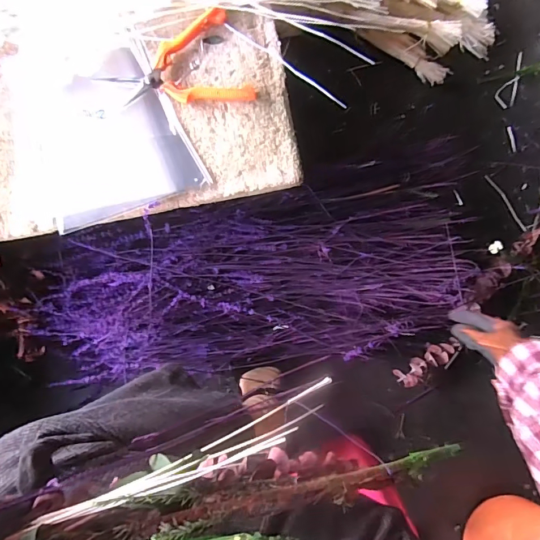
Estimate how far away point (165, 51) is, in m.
0.495
